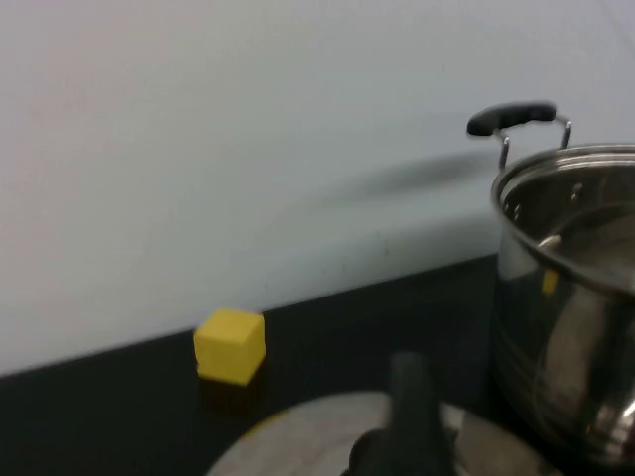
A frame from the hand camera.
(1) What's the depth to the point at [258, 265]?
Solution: 19.3 in
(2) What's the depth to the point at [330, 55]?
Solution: 17.1 in
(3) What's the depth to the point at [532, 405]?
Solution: 13.7 in
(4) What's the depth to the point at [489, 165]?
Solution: 21.0 in
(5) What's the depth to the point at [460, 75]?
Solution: 19.1 in
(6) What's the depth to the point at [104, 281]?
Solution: 17.6 in
